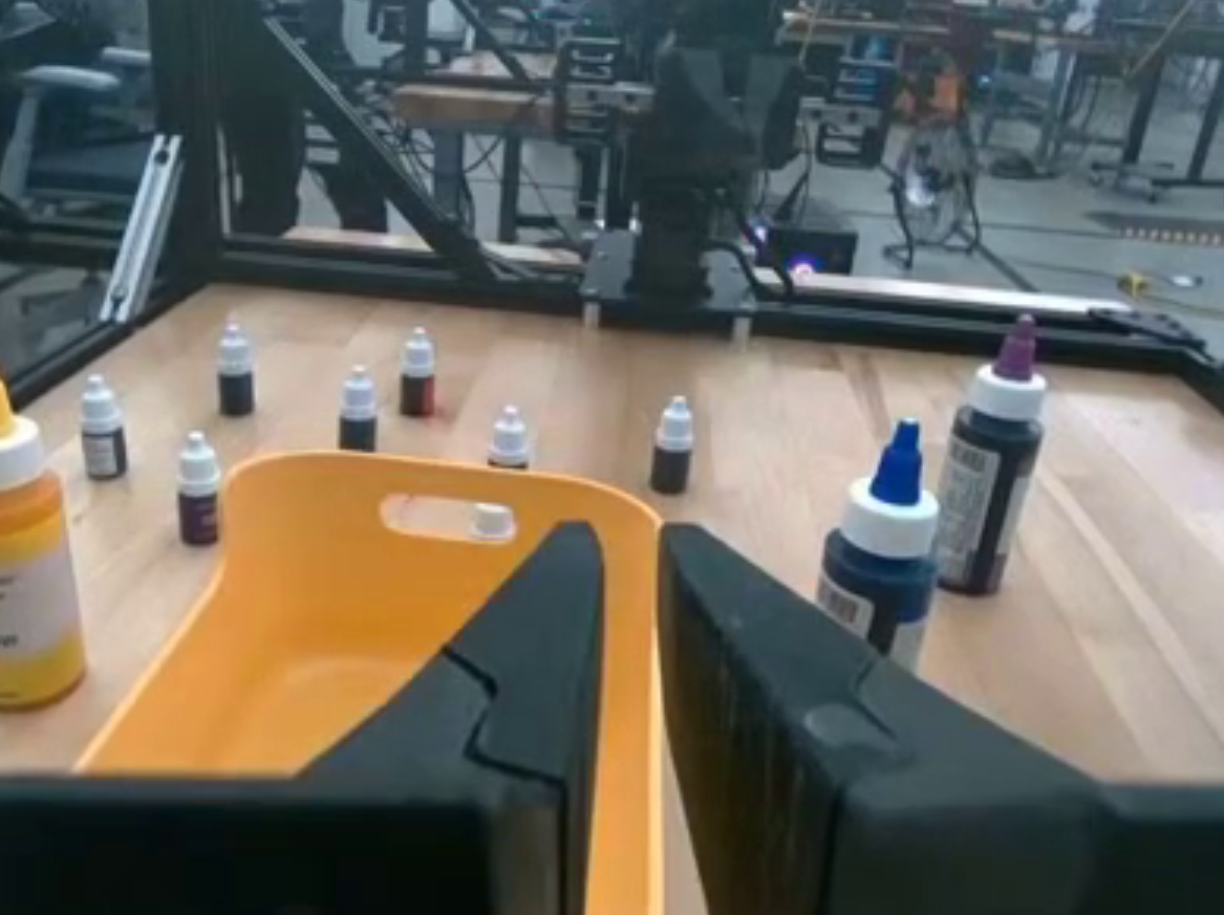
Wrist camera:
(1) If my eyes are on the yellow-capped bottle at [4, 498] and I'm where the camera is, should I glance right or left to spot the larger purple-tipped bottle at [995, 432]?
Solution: Right.
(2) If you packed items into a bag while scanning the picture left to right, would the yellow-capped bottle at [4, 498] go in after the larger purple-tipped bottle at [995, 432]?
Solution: No.
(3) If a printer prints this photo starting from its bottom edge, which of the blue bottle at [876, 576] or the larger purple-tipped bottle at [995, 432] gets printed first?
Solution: The blue bottle.
